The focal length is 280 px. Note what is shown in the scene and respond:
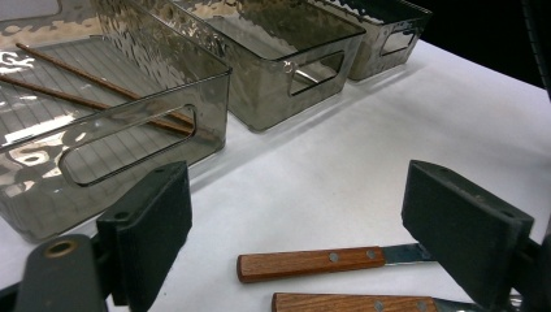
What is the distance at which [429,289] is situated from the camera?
0.186m

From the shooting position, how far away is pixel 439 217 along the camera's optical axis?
8.1 cm

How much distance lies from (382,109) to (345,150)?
0.103 m

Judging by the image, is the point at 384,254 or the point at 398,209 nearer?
the point at 384,254

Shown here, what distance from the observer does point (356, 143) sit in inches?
11.22

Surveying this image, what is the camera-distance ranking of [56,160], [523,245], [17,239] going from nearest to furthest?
[523,245] < [56,160] < [17,239]

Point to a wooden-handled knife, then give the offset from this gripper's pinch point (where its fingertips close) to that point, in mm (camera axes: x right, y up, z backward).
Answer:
[304, 264], offset (8, -62, -63)

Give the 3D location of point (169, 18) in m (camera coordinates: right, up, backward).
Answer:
(-0.108, 0.141, -0.288)

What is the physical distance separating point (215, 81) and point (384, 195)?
0.166 meters

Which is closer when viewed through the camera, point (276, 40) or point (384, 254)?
point (384, 254)

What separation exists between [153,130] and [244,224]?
12.2 cm

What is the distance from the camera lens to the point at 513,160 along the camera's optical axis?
0.307 meters

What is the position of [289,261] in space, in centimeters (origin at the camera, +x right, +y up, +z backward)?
(0.9, -6.7, -17.6)

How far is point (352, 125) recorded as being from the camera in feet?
1.008

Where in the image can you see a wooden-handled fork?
(345, 303)

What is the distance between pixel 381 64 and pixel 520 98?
0.784 ft

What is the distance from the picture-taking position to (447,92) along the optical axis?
40.1 cm

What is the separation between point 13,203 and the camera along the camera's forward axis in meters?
0.142

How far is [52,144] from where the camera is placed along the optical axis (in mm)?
138
